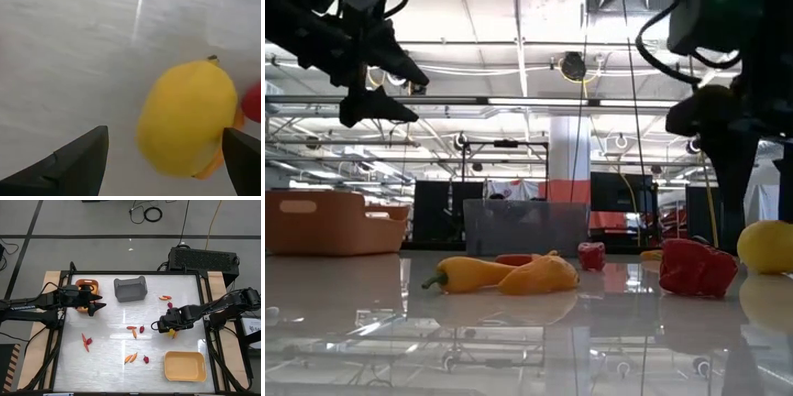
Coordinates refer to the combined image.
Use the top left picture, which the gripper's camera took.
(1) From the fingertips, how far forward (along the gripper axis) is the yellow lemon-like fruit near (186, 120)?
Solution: 0.8 cm.
